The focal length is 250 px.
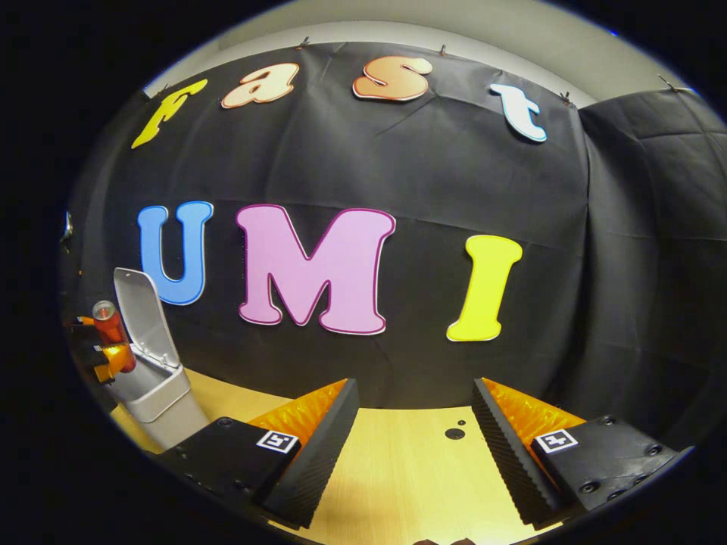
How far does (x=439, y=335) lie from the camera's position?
62.2 centimetres

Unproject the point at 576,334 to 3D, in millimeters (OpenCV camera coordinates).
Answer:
(760, 257, 592)

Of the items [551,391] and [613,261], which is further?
[551,391]

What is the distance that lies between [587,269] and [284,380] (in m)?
1.112

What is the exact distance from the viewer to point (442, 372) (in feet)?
2.105

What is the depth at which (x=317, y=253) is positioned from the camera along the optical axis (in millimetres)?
575

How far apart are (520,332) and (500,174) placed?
571 mm

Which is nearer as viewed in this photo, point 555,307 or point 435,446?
point 435,446

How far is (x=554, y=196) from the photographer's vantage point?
1.883 ft

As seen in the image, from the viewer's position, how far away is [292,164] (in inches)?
21.75

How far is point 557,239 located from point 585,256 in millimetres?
181

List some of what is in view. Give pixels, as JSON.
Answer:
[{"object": "wooden desktop", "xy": [406, 484]}]

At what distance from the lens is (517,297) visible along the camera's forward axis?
613 millimetres

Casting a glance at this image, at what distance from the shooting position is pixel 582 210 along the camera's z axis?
58.1 centimetres

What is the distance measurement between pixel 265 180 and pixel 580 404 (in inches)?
51.45

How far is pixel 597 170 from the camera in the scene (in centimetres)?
52.4

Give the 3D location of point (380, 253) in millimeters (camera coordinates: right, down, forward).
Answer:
(40, -53, 580)
